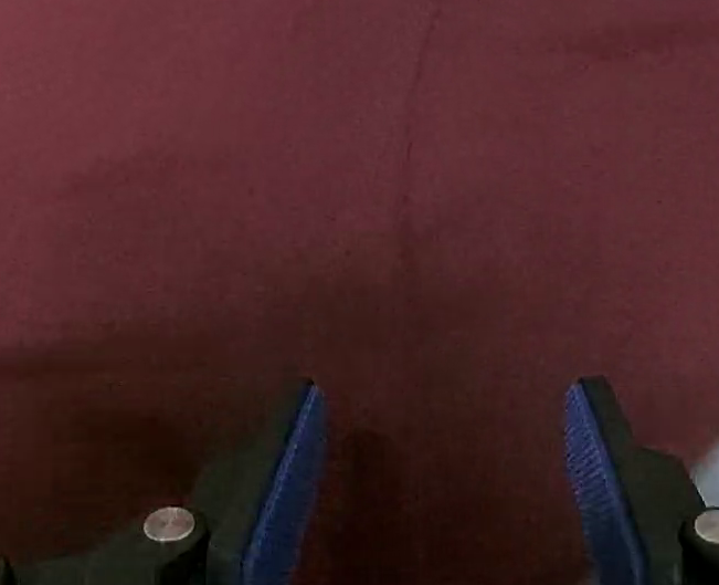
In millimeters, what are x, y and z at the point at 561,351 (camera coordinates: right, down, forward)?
(48, 15, 159)

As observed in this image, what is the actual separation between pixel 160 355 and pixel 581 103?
0.133m

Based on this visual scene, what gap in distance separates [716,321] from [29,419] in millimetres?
188

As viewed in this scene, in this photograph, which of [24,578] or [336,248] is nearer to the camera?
[24,578]

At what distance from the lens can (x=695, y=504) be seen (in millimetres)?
82

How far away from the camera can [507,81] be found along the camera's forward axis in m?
0.184

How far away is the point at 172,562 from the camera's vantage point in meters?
0.078

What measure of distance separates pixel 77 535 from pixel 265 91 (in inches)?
5.42

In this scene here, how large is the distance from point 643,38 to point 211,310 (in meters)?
0.145

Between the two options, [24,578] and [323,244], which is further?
[323,244]

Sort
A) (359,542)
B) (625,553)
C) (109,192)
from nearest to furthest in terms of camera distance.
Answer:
(625,553), (359,542), (109,192)

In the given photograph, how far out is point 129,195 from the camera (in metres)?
0.195

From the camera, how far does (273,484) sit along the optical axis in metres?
0.095

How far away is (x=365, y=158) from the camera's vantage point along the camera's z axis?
0.184 metres

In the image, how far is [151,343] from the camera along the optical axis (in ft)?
0.588

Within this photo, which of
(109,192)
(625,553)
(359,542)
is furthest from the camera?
(109,192)

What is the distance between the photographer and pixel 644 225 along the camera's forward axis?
16.3cm

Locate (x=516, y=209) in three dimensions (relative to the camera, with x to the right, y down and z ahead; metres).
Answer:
(0.040, -0.021, 0.171)

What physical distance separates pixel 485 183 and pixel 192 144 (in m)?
0.087

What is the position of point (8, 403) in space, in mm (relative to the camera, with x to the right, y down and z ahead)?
(-104, 34, 182)

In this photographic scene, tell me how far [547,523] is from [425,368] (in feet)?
0.155

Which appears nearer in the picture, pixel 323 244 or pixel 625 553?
pixel 625 553

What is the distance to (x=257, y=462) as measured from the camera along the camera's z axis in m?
0.099
